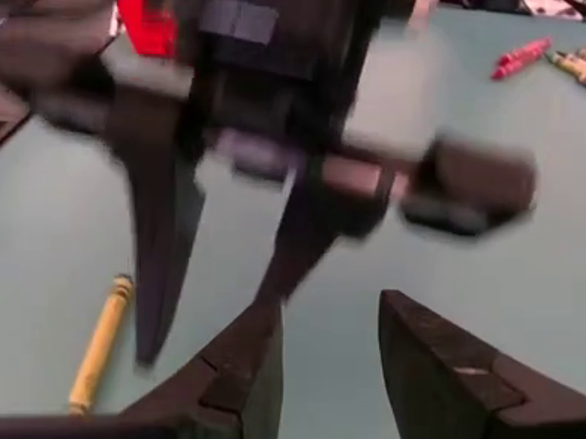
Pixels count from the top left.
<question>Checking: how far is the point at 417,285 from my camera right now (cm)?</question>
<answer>24.6 centimeters</answer>
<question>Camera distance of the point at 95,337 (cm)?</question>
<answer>20.4 centimeters</answer>
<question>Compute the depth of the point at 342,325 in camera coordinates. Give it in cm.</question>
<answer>22.4 centimeters</answer>
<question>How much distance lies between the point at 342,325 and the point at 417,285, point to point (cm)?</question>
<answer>4.8 centimeters</answer>
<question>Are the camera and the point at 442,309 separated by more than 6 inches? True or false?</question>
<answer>True</answer>
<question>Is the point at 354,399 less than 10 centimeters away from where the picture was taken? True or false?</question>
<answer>False</answer>
